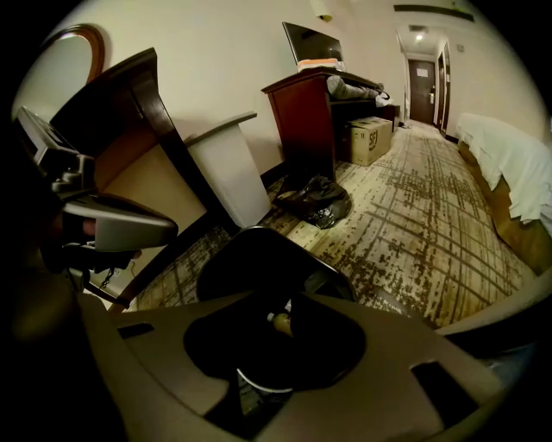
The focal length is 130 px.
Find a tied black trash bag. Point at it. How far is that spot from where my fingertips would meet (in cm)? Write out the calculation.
Where the fingertips would meet: at (268, 284), depth ≈ 10.7 cm
Tied black trash bag: at (321, 201), depth ≈ 58.1 cm
Forward = object depth - fingertip depth = 58.1 - 10.7 = 47.4 cm
Right of the fingertips ≈ 21.5 cm
Down from the fingertips ≈ -15.5 cm
Total distance = sqrt(forward^2 + right^2 + down^2) = sqrt(47.4^2 + 21.5^2 + (-15.5)^2) = 54.3 cm
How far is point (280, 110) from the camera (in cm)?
69.8
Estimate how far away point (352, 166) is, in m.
0.948
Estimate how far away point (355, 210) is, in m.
0.639
